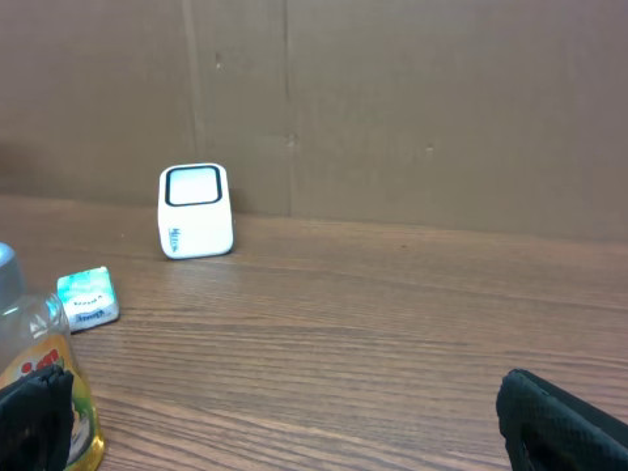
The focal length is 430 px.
[INFO] fingertip distance (the bottle at column 7, row 331): 191 millimetres.
